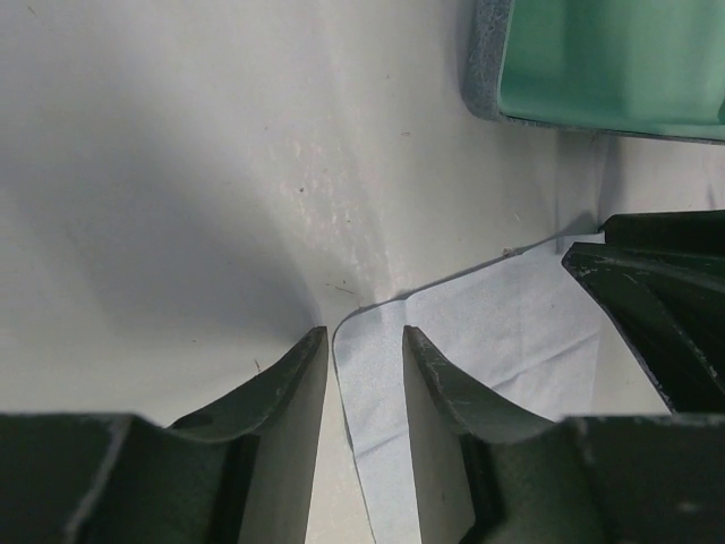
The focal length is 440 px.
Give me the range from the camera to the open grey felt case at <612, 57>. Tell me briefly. About 0.165 meters.
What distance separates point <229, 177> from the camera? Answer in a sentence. I'd say 0.122 meters.
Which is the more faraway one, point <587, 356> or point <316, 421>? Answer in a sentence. The more distant is point <587, 356>.
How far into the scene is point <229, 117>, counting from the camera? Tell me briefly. Around 0.117 meters.
